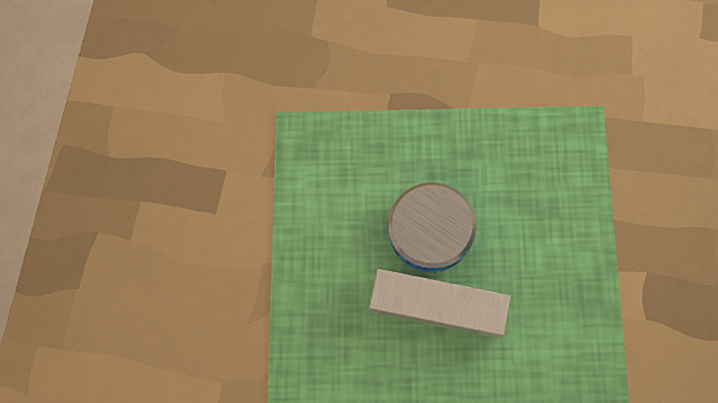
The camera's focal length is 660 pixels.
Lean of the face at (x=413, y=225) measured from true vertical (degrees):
90
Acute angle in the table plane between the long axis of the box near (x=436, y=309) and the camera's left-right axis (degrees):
12
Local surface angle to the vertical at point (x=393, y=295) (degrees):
90
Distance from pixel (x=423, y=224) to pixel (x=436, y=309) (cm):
8
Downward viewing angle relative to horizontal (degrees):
74
